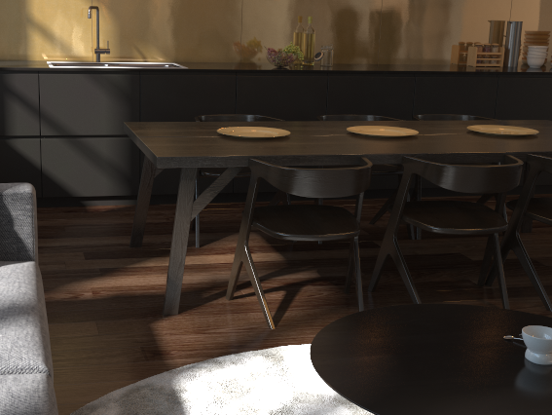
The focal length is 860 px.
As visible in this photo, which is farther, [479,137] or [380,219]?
[380,219]

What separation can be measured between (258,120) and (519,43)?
8.82 ft

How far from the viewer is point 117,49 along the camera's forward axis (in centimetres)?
602

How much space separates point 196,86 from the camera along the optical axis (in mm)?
5539

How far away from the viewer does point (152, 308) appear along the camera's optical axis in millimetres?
3698

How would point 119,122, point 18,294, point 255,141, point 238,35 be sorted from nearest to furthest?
point 18,294 < point 255,141 < point 119,122 < point 238,35

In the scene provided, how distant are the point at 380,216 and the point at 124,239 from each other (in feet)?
5.15

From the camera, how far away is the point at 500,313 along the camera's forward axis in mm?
2413

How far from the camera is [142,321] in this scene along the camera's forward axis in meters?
3.53

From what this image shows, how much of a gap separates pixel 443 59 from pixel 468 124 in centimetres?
202

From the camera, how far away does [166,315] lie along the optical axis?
3624 mm

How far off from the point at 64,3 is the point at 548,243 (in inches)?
138

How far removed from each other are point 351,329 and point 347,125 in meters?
2.55

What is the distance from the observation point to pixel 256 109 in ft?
18.7

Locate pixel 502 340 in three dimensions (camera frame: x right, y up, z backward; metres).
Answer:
(0.57, -0.34, -2.21)

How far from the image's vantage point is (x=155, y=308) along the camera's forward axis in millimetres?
3700

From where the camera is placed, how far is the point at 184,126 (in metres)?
4.40

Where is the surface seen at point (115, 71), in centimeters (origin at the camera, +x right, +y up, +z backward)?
(-101, 85, -539)

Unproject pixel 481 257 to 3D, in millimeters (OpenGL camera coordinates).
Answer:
(1103, -272, -4728)

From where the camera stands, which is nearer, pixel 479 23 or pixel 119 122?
pixel 119 122

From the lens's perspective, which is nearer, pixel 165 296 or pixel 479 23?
pixel 165 296

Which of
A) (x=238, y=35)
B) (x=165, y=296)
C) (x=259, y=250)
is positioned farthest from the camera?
(x=238, y=35)

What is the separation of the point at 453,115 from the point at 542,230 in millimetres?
890
